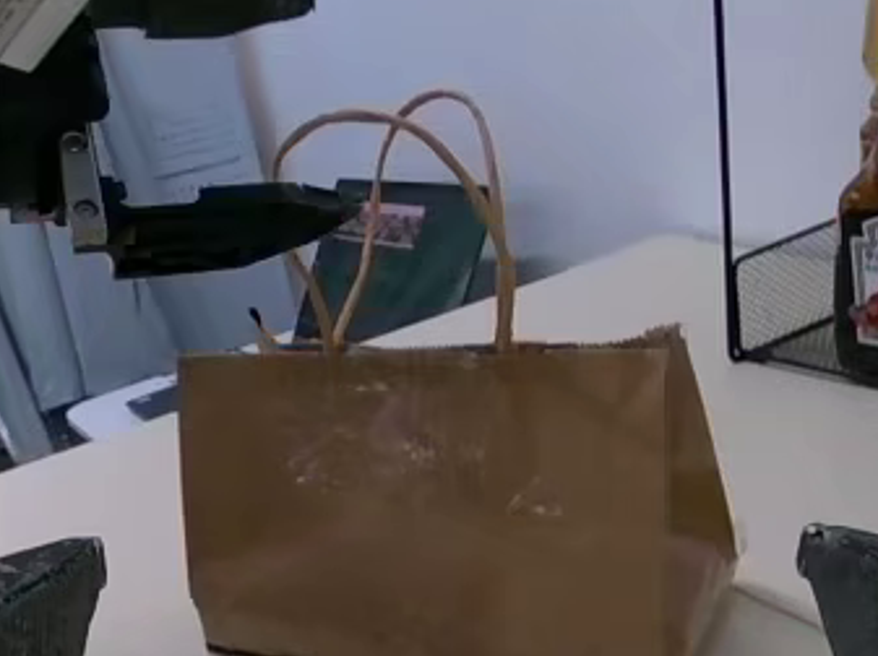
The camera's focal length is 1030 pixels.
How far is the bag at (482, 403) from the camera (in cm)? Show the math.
True size ≈ 17.5 cm
Edges: (230, 354), (711, 448)
Size in pixels = √((711 - 230)² + (448 - 354)²) = 490 px
Depth = focal length · true size / size in pixels = 1030 · 17.5 / 490 = 36.8 cm
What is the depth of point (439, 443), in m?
0.356
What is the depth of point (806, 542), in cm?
10.4
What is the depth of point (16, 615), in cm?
8.1
